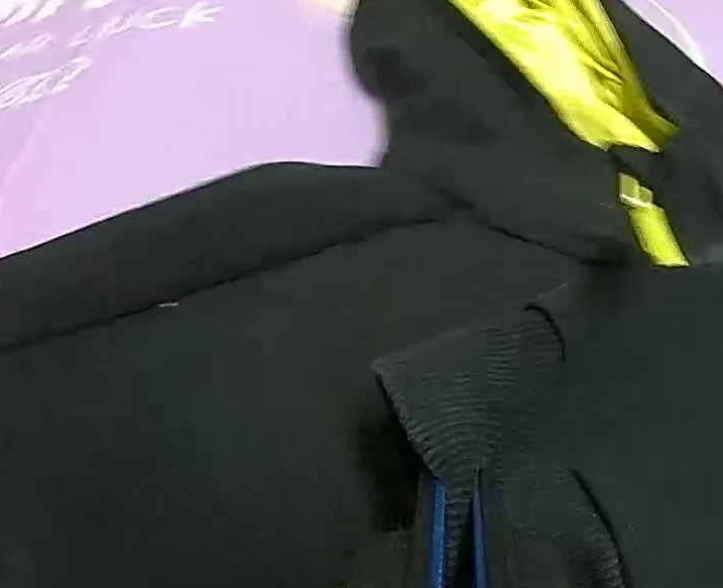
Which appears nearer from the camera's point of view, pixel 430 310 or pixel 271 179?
pixel 430 310

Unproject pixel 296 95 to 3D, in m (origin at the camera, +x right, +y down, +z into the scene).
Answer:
(-0.031, -0.091, 0.272)

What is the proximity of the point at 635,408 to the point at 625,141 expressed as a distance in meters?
0.135

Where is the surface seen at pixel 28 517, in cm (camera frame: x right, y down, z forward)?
(-9.0, 5.6, 13.8)

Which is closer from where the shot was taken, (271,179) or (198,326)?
(198,326)

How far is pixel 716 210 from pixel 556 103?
0.079m

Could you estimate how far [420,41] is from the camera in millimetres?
261

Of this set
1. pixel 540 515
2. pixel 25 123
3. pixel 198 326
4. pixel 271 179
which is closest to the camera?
pixel 540 515

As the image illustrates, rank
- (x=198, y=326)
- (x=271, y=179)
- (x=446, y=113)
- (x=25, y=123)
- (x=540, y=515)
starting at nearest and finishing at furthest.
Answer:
(x=540, y=515), (x=198, y=326), (x=271, y=179), (x=446, y=113), (x=25, y=123)

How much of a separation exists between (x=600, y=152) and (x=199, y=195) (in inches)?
5.90

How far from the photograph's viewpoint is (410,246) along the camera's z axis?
0.636 ft

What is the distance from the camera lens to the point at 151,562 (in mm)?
134

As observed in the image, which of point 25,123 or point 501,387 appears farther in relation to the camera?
point 25,123

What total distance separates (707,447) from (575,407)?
3.6cm

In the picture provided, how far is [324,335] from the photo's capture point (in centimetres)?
17.4

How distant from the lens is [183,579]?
13.2 cm

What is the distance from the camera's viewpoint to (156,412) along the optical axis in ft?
0.519

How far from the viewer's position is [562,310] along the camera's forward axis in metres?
0.156

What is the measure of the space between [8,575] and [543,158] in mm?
217

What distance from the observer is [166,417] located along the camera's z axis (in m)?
0.158

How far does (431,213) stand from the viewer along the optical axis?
203 millimetres

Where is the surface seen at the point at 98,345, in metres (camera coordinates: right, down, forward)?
(-0.079, 0.014, 0.172)

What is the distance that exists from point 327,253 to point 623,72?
168mm
